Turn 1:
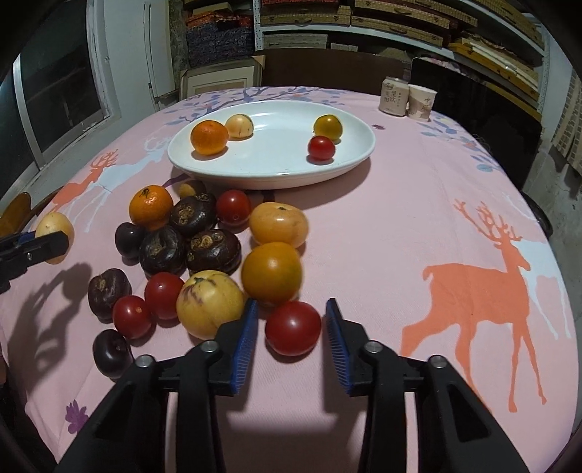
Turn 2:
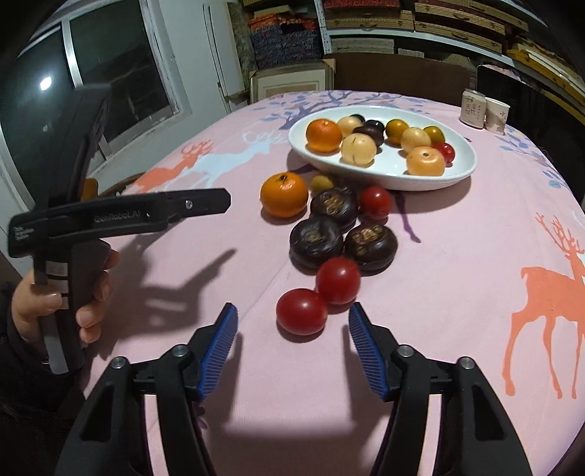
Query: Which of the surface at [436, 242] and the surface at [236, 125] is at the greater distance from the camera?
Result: The surface at [236, 125] is the more distant one.
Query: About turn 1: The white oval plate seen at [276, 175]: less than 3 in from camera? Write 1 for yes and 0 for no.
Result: 0
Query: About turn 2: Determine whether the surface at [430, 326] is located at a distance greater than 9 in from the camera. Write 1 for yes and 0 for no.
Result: 0
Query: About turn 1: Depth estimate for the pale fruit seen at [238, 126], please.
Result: Close to 10.3 in.
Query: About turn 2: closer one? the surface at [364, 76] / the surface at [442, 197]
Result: The nearer one is the surface at [442, 197].
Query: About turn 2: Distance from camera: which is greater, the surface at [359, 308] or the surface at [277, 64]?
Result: It would be the surface at [277, 64].
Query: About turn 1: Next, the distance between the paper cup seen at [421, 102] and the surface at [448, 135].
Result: They're about 3.8 in apart.
